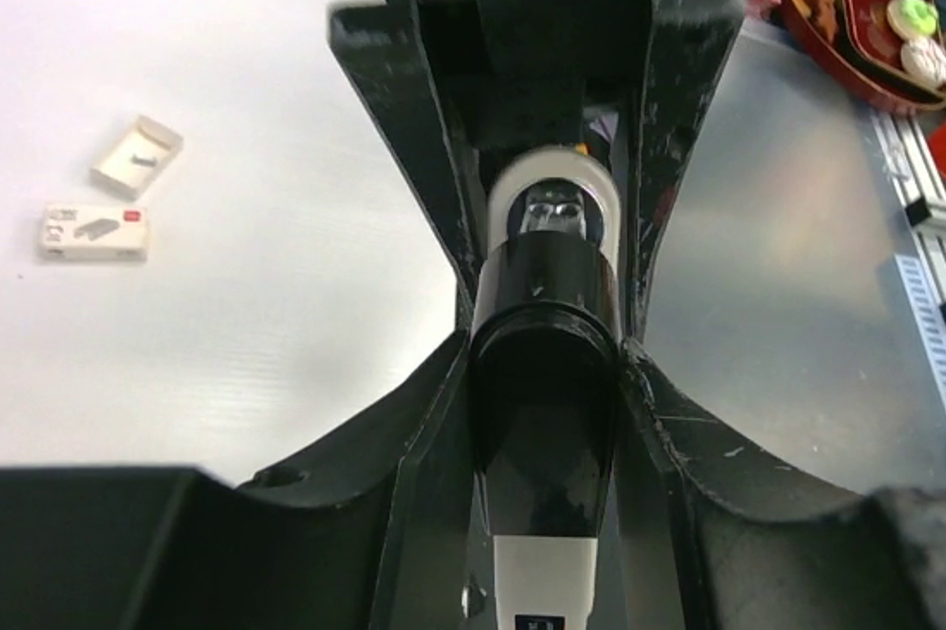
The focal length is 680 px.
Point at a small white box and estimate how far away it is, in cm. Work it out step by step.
Position in the image: (78, 233)
Edges: (94, 207), (94, 259)
Apparent size = 259 - 207 = 52 px
True size: about 3.2 cm
Distance from the camera = focal length * true size / apparent size = 680 * 3.2 / 52 = 41.8 cm
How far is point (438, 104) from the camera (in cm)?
17.0
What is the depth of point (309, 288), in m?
0.449
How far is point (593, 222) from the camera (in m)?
0.157
